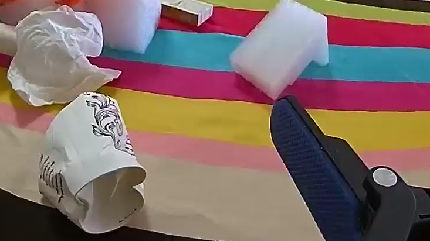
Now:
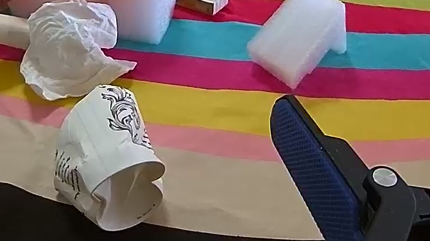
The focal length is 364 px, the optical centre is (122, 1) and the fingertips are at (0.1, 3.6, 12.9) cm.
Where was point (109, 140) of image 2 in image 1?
[92, 145]
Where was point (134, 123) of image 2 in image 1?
[116, 130]
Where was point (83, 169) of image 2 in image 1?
[67, 173]
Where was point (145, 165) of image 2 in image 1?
[126, 171]
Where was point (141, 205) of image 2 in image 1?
[122, 208]
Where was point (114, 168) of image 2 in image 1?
[96, 173]
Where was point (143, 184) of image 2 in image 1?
[125, 189]
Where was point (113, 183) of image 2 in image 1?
[95, 187]
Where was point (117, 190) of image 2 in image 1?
[99, 194]
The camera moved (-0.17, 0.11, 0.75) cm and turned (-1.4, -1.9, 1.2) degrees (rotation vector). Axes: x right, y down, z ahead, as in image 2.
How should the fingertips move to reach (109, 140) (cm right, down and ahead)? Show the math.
Same point in image 1: (92, 145)
Lens distortion: small
With the camera's turn undone = (92, 145) rotated by (1.4, 1.9, -1.2) degrees = (107, 135)
Parallax in y = 135 - 140 = -5 px, too small to triangulate
Depth by eye ≈ 18.0 cm
Right of the camera ≈ -0.7 cm
Down from the camera ≈ 7.3 cm
Offset = (right, down, depth) - fingertips = (-0.7, 7.3, 18.0) - (0.1, 3.6, 12.9) = (-0.8, 3.7, 5.1) cm
Between the fingers? no
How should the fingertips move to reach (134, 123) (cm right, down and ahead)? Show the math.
Same point in image 1: (116, 130)
Lens distortion: small
With the camera's turn undone = (116, 130) rotated by (1.4, 1.9, -1.2) degrees = (131, 120)
Parallax in x = 131 - 134 = -3 px, too small to triangulate
Depth by eye ≈ 19.2 cm
Right of the camera ≈ 0.6 cm
Down from the camera ≈ 6.7 cm
Offset = (right, down, depth) - fingertips = (0.6, 6.7, 19.2) - (0.1, 3.6, 12.9) = (0.5, 3.1, 6.3) cm
Between the fingers? no
